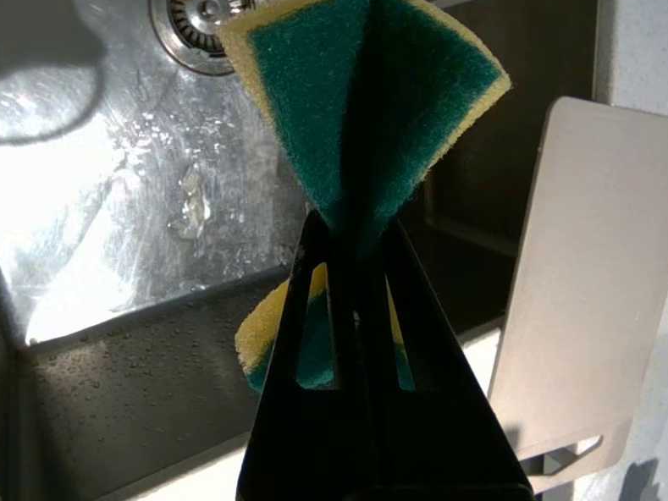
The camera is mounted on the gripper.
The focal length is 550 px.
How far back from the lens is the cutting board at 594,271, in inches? The camera is 20.2 inches from the cutting board at 594,271.
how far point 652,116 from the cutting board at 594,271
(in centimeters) Best guess: 14.4 centimeters.
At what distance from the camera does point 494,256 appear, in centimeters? It's 58.7 centimeters away.
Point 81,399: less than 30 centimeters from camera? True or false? False.
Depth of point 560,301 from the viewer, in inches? About 19.6 inches.
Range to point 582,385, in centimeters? It's roughly 55.1 centimeters from the lens.
